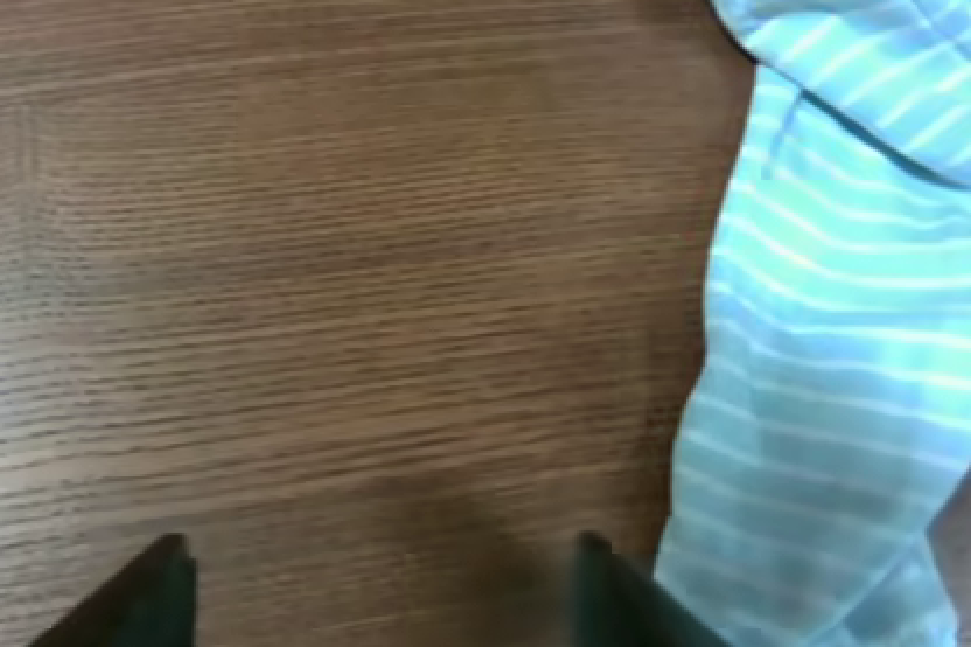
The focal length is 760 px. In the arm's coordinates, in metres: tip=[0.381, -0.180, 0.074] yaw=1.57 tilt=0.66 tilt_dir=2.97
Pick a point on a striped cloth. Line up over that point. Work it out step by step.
Striped cloth: at (918, 293)
Spot straight below the gripper: (336, 514)
Offset right in the picture ~ 0.157 m
Offset up in the picture ~ 0.058 m
Picture right, in the arm's axes = (cos(yaw), sin(yaw)) = (cos(1.57), sin(1.57)) = (0.001, 1.000)
Picture up, in the arm's axes = (-sin(yaw), cos(yaw)) = (-1.000, 0.001)
Move = offset right * picture right + offset up * picture up = 0.157 * (0.001, 1.000) + 0.058 * (-1.000, 0.001) = (-0.058, 0.157) m
Target = tip + move = (0.381, -0.180) + (-0.058, 0.157) = (0.323, -0.023) m
Distance to move = sqrt((-0.058)**2 + 0.157**2) = 0.167 m
Lined up before the move (within 0.02 m)? 0.167 >= 0.02, so no
